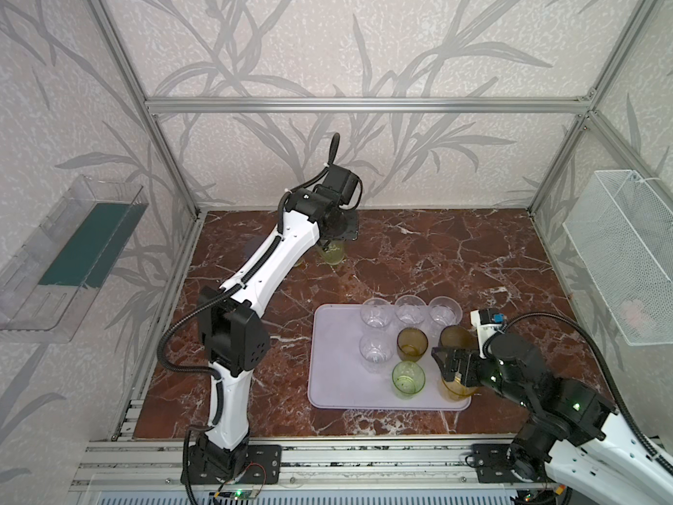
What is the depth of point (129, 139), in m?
0.931
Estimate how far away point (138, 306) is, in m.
0.977
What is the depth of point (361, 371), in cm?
88.3
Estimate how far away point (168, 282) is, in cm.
111.2
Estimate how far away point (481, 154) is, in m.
1.126
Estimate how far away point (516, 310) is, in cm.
99.7
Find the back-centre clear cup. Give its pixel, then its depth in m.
(410, 310), 0.936 m
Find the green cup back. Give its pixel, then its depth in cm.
(407, 376), 86.5 cm
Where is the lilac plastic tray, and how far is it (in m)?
(351, 362), 0.893 m
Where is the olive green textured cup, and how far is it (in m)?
(411, 344), 0.906 m
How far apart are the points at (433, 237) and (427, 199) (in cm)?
16.5
